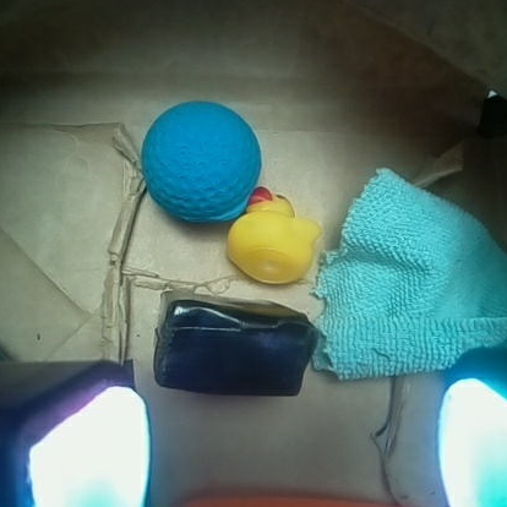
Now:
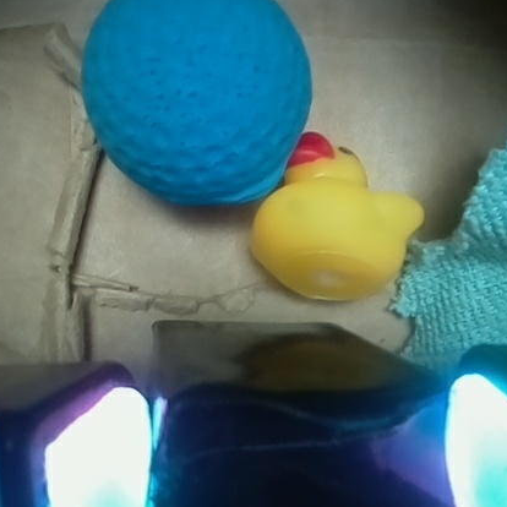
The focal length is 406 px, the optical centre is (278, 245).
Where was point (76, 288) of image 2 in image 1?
[124, 275]
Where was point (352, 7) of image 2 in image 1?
[290, 113]
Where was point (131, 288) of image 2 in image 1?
[156, 276]
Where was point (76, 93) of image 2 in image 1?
[128, 162]
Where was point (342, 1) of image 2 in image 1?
[284, 110]
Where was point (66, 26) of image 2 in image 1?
[124, 124]
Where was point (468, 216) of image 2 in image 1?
[343, 233]
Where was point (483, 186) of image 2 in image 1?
[349, 217]
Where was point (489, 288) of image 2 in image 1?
[364, 277]
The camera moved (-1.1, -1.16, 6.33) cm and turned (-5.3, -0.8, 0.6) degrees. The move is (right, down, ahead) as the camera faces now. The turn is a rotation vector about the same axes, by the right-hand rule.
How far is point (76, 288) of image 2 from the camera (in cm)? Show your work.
Match in image 1: (124, 275)
Lens distortion: small
Corrected for the turn = (124, 275) rotated by (5.3, 0.8, -0.6) degrees = (131, 239)
Shift in x = 131 − 76 = 55 px
Pixels from centre = 131 − 278 = -147 px
Depth = (focal length × move right − pixels from centre × move ahead) / shift = (406 × (-1.1) − (-147) × 6.33) / 55 = (-446.6 − (-930.51)) / 55 = 483.91 / 55 = 8.8 cm
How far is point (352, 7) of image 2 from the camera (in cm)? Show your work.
Match in image 1: (290, 113)
Lens distortion: too large to triangulate
Estimated depth ≈ 9.4 cm
